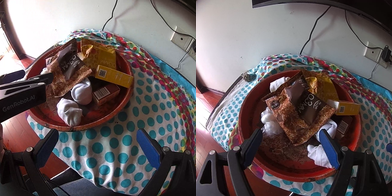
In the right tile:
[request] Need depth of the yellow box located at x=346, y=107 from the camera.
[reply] approx. 18.0 cm
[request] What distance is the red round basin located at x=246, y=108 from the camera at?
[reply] approx. 22.9 cm
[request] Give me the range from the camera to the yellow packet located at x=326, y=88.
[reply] approx. 24.8 cm
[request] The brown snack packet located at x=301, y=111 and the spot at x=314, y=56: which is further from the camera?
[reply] the spot at x=314, y=56
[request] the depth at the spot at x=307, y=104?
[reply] approx. 18.8 cm
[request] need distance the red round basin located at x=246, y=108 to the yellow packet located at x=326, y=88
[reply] approx. 22.7 cm
